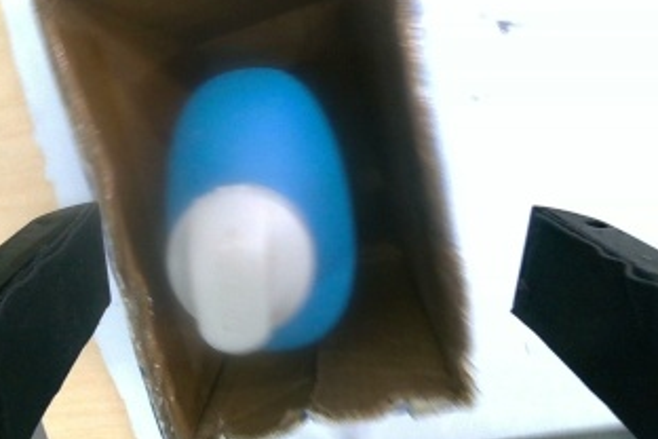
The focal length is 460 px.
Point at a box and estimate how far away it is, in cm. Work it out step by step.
Location: (110, 148)
Edge pixels: (97, 199), (433, 136)
Span in pixels = sqrt((433 - 97)^2 + (199 - 136)^2) = 342 px
Physical span ≈ 9.6 cm
Distance = focal length * physical span / span in pixels = 460 * 9.6 / 342 = 12.9 cm
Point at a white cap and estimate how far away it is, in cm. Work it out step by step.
Location: (239, 262)
Edge pixels: (200, 196), (282, 324)
Span in pixels = sqrt((282 - 200)^2 + (324 - 196)^2) = 152 px
Physical span ≈ 3.4 cm
Distance = focal length * physical span / span in pixels = 460 * 3.4 / 152 = 10.3 cm
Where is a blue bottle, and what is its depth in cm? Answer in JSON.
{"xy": [260, 191], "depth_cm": 10.1}
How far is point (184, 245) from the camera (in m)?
0.100
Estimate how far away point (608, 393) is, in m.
0.075
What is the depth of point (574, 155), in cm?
26.6
